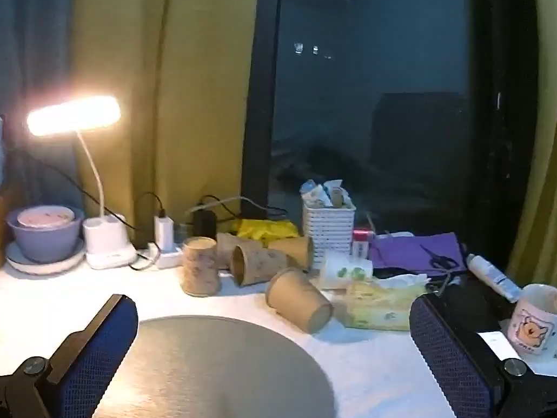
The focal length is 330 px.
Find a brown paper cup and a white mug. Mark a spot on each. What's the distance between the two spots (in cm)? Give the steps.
Brown paper cup: at (290, 292), depth ≈ 45.1 cm
White mug: at (542, 317), depth ≈ 30.8 cm
Gap across the image ≈ 32.9 cm
Depth gap = 45.1 - 30.8 = 14.3 cm
Total distance = sqrt(gap across the image^2 + depth gap^2) = sqrt(32.9^2 + 14.3^2) = 35.9 cm
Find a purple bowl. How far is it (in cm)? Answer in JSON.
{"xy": [44, 246], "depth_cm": 50.0}
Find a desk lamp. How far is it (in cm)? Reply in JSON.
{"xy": [107, 241], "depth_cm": 60.5}
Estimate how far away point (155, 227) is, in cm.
63.7
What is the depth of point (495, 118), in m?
0.919
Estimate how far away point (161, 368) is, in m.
0.342
